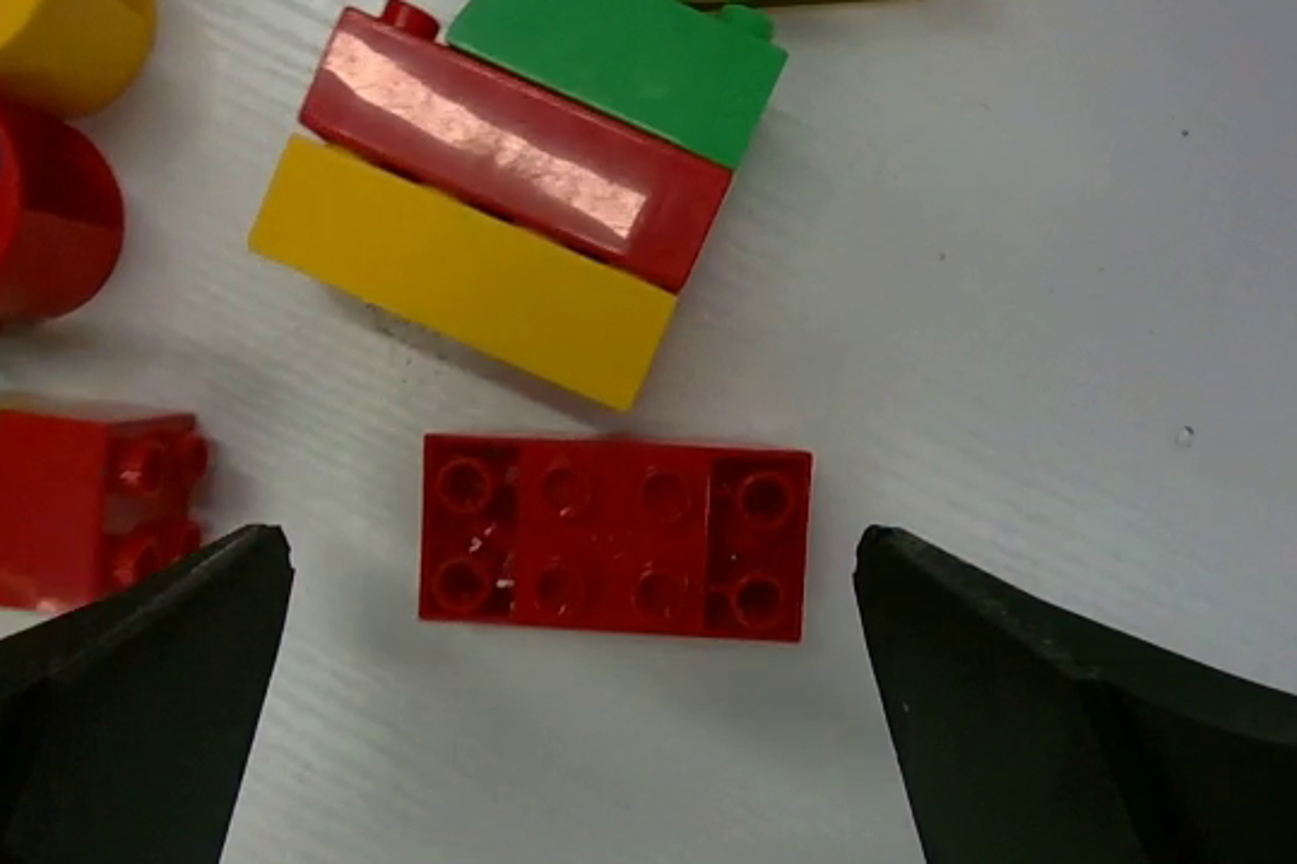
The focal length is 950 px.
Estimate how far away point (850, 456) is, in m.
0.169
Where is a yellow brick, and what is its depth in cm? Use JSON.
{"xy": [422, 256], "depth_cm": 14.0}
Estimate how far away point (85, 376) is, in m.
0.177
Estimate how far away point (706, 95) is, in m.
0.137
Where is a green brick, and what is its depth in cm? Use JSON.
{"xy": [605, 39], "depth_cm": 13.7}
